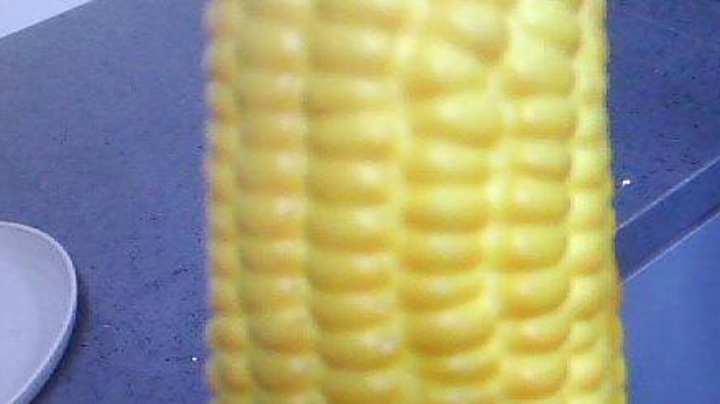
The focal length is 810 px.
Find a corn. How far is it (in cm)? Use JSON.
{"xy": [418, 367], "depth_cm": 7.6}
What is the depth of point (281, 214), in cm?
7.6
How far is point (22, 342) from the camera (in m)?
0.479
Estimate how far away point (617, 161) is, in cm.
55.0
